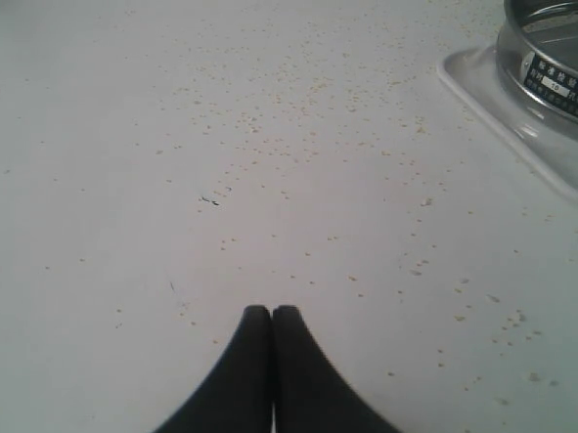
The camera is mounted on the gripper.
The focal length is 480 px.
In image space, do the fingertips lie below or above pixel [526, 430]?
above
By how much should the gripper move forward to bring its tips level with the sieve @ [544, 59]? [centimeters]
about 23.2 centimeters
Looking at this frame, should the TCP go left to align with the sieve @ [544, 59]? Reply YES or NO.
NO
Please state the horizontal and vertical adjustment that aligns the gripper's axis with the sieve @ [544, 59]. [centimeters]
right: 18.2 centimeters, up: 5.5 centimeters
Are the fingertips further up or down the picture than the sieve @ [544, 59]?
down
